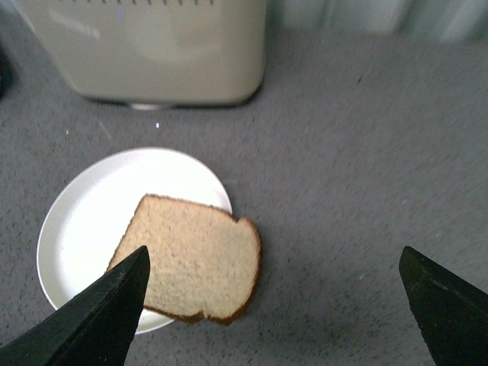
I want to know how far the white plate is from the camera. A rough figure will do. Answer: 31 cm.
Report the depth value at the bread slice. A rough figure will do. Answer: 26 cm.
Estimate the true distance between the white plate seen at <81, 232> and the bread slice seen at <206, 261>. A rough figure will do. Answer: 14 cm.
